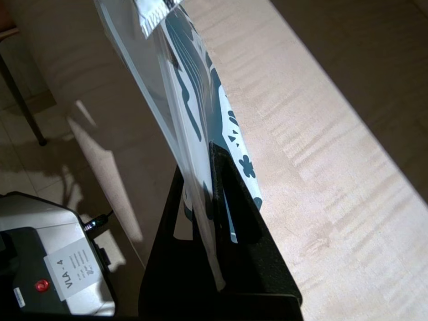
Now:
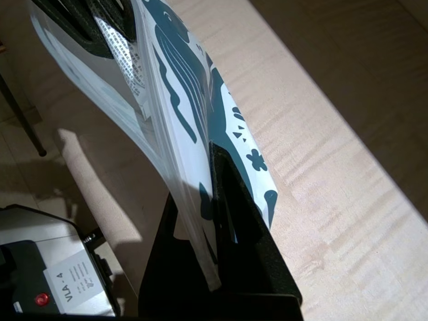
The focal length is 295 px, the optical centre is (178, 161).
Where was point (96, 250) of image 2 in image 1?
[95, 240]
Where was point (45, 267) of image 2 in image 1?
[45, 254]
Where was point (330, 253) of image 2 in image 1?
[335, 232]
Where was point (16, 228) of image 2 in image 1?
[16, 215]
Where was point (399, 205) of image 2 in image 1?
[402, 188]
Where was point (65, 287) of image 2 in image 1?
[65, 274]
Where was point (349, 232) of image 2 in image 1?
[353, 213]
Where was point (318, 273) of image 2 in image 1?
[323, 250]
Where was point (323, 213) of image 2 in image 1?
[329, 194]
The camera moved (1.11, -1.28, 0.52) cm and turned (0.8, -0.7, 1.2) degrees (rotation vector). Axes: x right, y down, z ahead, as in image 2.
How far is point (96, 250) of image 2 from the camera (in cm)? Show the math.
Match in image 1: (95, 240)
Lens distortion: small
Corrected for the turn = (95, 240) rotated by (-0.8, 0.7, -1.2) degrees = (100, 246)
Disparity in x = 100 − 96 = 4 px, too small to triangulate
Estimated depth ≈ 86.2 cm
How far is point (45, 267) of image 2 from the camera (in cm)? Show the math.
Match in image 1: (45, 254)
Lens distortion: small
Corrected for the turn = (45, 254) rotated by (-0.8, 0.7, -1.2) degrees = (51, 261)
Disparity in x = 51 − 45 = 6 px, too small to triangulate
Estimated depth ≈ 63.3 cm
